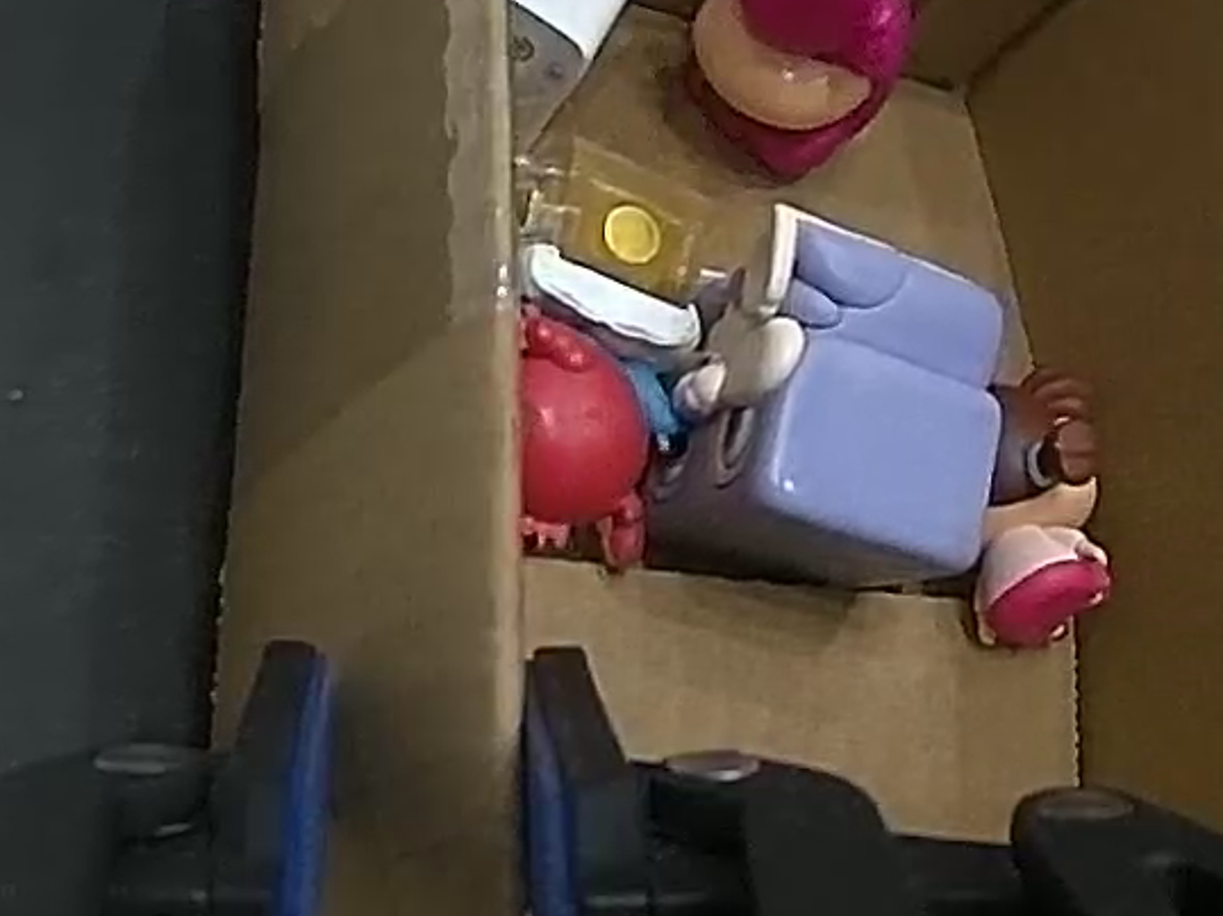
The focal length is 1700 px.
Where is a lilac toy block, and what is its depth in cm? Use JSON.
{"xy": [858, 467], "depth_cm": 23.7}
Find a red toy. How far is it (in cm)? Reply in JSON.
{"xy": [580, 403], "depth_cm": 24.6}
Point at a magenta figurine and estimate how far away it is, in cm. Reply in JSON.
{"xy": [794, 44], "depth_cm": 27.3}
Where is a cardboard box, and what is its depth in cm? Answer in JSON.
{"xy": [1135, 128], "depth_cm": 29.1}
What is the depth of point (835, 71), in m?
0.277
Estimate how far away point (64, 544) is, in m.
0.241
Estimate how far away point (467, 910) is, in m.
0.132
